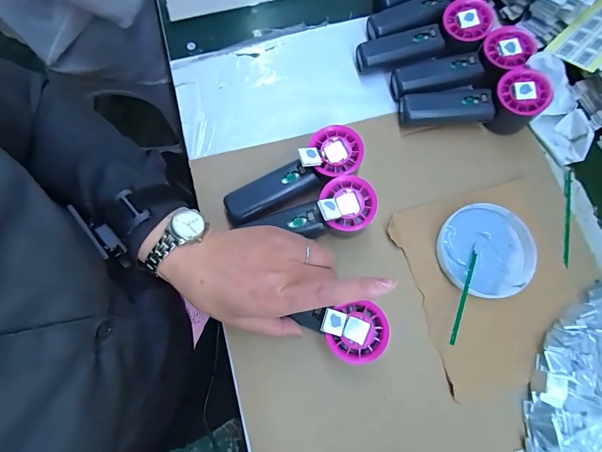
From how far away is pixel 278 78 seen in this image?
0.445m

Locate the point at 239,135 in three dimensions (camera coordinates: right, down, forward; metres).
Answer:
(-0.074, -0.107, 0.413)

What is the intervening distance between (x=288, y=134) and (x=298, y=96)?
0.060 metres

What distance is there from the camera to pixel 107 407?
0.217 m

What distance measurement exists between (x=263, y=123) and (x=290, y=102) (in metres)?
0.047

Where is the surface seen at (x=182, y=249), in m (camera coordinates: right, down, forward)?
(-0.098, 0.020, 0.287)

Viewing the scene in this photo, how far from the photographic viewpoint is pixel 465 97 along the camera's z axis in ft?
1.297

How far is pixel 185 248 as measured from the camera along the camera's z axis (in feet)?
0.944

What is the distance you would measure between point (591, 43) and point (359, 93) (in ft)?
0.950

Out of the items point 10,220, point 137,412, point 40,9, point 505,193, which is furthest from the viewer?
point 40,9

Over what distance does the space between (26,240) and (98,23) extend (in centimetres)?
59.0

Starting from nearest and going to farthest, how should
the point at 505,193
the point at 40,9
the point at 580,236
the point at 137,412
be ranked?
the point at 137,412 < the point at 580,236 < the point at 505,193 < the point at 40,9

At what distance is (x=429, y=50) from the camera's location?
42.0cm

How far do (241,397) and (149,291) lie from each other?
0.465 feet

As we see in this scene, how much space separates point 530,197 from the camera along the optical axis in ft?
1.518

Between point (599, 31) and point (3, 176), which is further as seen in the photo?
point (599, 31)

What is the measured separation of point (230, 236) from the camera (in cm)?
29.9

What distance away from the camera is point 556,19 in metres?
0.445

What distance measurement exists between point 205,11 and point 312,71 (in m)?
0.172

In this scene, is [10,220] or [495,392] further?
[495,392]

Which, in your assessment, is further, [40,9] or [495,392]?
[40,9]

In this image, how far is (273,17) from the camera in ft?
1.521

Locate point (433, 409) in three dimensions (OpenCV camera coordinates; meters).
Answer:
(0.131, 0.182, 0.342)
